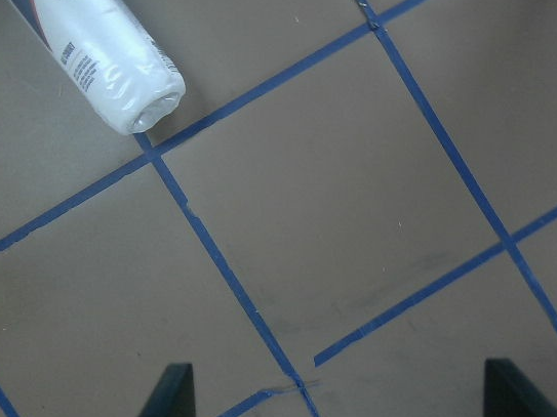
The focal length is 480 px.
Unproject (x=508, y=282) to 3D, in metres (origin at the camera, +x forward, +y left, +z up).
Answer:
(0.441, -0.216, -0.070)

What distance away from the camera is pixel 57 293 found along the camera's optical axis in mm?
452

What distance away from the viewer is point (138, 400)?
454 millimetres

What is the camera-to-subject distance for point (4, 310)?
0.454 m

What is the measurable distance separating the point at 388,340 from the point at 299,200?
0.513ft

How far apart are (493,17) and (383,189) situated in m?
0.190

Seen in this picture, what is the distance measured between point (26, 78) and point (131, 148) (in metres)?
0.116

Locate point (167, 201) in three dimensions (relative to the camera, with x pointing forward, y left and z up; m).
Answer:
(0.447, 0.102, 0.007)

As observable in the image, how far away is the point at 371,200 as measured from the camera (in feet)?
1.447

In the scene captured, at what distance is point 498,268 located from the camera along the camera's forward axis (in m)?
0.440

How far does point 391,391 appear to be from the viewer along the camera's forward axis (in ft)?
1.465

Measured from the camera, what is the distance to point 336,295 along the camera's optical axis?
445 mm

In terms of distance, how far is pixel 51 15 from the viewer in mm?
371

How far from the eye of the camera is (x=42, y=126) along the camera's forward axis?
44.7 centimetres

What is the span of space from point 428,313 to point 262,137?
226 mm

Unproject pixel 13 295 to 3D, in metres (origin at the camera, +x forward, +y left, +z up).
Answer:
(0.453, 0.245, -0.081)

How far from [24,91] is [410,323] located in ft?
1.372

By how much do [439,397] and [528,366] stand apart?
0.090 meters
